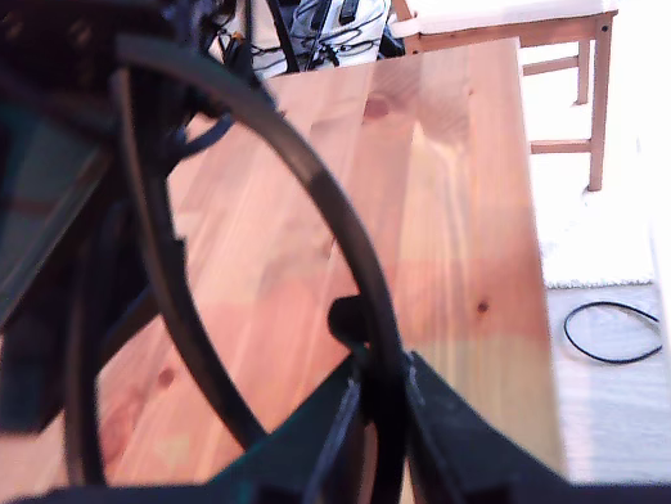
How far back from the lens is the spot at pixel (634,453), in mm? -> Roughly 971 mm.
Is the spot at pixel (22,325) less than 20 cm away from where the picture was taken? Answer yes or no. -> Yes
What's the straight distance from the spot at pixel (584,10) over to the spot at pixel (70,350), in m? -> Around 1.243 m, point to point.
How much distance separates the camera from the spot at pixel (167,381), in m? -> Around 0.357 m.
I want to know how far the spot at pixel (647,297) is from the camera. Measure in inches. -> Maybe 46.2 in.
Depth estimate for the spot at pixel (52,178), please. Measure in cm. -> Roughly 14.1 cm from the viewpoint.
